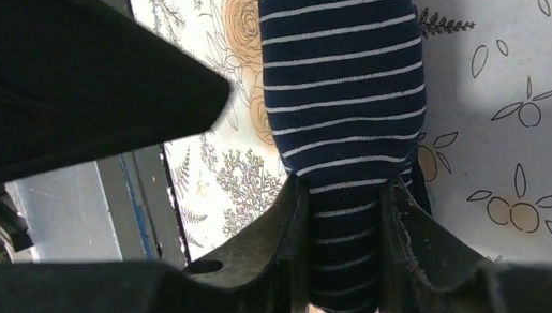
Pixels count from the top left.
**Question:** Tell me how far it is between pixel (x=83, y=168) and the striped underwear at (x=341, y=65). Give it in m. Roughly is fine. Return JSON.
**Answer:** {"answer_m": 0.38}

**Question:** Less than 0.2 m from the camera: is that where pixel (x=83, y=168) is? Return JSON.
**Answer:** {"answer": false}

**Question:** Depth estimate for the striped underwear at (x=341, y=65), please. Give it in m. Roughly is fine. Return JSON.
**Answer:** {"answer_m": 0.12}

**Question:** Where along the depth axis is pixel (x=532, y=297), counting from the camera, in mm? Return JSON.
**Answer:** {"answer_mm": 32}

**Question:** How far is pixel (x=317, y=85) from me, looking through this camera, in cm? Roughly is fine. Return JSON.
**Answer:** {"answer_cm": 12}

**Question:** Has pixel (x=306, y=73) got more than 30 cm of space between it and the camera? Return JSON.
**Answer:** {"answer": false}

